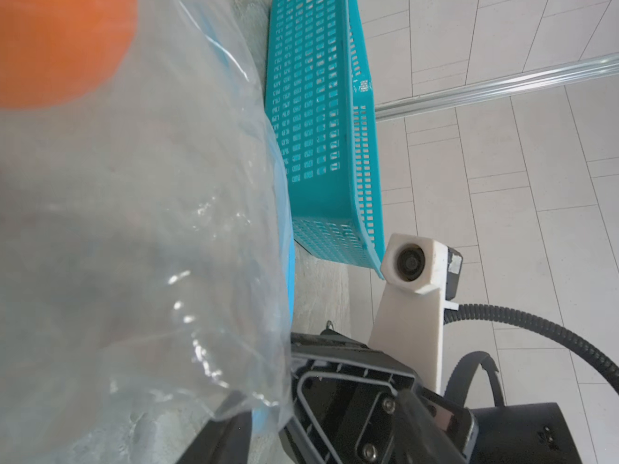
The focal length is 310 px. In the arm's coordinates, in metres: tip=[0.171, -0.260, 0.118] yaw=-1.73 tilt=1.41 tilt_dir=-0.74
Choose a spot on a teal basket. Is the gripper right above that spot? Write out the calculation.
Teal basket: pixel (321, 113)
Spot straight below the gripper: (53, 403)
Error right in the picture ≈ 0.101 m
Error up in the picture ≈ 0.226 m
Picture right, in the arm's axes = (cos(yaw), sin(yaw)) = (cos(-1.73), sin(-1.73)) = (-0.159, -0.987)
Picture up, in the arm's axes = (-sin(yaw), cos(yaw)) = (0.987, -0.159)
Move = error right · picture right + error up · picture up = 0.101 · (-0.159, -0.987) + 0.226 · (0.987, -0.159) = (0.207, -0.136) m
Goal = tip + move = (0.171, -0.260) + (0.207, -0.136) = (0.378, -0.396) m
Length of the move = √(0.207² + (-0.136)²) = 0.248 m
Lined up (within 0.02 m)? 0.248 ≥ 0.02, so no
